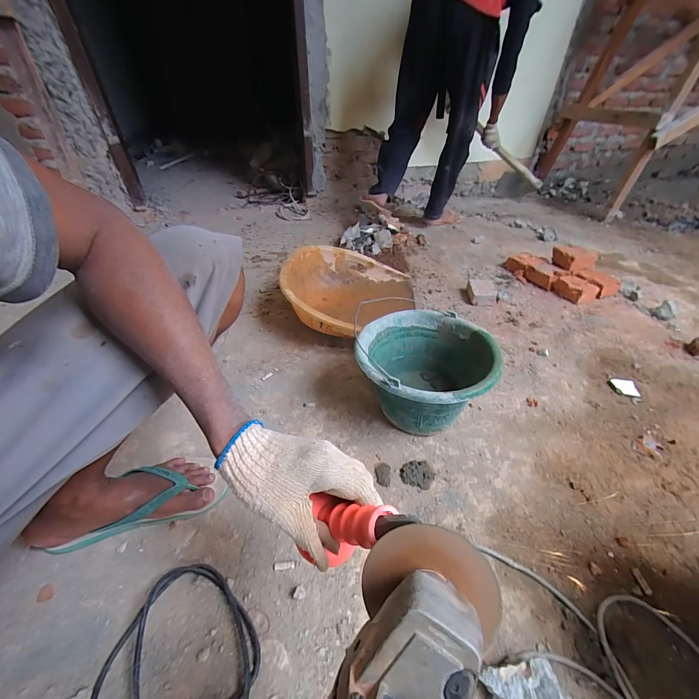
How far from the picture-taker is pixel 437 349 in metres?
0.705

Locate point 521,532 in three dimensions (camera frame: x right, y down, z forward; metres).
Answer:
(0.274, 0.292, 0.510)

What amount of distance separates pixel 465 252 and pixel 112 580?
51.60 inches

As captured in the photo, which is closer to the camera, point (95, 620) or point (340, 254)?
point (95, 620)

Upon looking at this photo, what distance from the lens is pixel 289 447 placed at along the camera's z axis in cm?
29.5

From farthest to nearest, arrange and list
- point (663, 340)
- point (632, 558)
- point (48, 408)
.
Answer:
point (663, 340) → point (632, 558) → point (48, 408)

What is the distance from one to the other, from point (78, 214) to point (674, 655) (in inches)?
31.88

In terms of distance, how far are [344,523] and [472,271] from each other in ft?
3.408

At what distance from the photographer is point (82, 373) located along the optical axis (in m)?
0.321

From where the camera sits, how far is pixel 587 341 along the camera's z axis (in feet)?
2.768

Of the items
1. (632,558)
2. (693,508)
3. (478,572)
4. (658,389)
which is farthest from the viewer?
(658,389)

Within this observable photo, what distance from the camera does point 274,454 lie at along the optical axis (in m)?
0.289

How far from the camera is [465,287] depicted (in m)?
1.047

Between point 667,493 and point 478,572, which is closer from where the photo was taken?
point 478,572

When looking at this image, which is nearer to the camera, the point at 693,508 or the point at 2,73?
the point at 693,508

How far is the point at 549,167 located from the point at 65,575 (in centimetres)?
207.9

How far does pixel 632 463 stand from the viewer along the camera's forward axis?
1.941ft

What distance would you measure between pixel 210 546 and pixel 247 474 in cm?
31.5

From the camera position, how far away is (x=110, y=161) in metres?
1.267

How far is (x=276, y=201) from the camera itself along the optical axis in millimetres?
1609

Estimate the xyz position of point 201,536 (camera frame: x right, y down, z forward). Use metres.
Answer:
(-0.233, 0.295, 0.505)

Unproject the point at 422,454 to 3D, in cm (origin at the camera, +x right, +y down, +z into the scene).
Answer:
(13.9, 20.1, 61.4)

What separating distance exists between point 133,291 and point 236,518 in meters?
0.412
